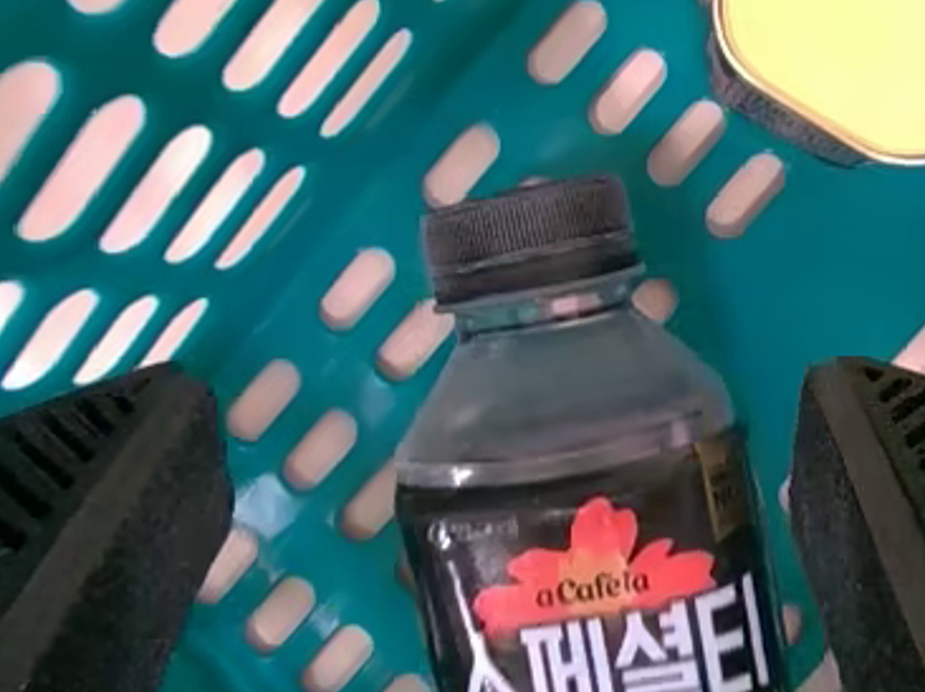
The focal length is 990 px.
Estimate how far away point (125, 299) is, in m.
0.174
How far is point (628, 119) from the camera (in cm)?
22.5
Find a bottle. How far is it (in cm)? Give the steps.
Location: (577, 516)
Edge pixels: (420, 602), (762, 534)
Apparent size = √((762 - 420)² + (602 - 534)²) = 349 px
Actual size ≈ 6.0 cm
Depth = focal length · actual size / apparent size = 990 · 6.0 / 349 = 17.0 cm
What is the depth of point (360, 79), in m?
0.186
